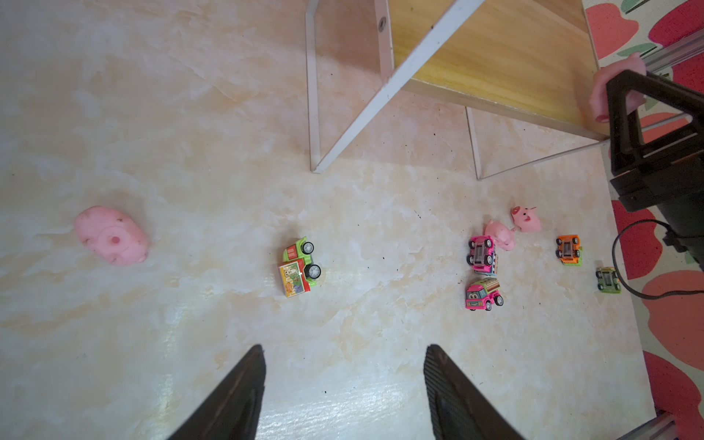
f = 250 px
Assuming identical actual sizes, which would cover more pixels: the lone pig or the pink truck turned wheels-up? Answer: The lone pig.
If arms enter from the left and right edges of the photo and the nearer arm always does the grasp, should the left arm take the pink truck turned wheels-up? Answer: No.
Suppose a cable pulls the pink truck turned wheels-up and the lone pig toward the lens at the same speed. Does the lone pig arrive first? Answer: Yes.
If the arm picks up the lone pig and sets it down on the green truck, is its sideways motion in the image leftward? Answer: No.
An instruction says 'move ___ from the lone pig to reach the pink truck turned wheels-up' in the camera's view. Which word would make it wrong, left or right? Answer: Left.
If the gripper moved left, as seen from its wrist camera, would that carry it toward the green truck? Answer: Yes.
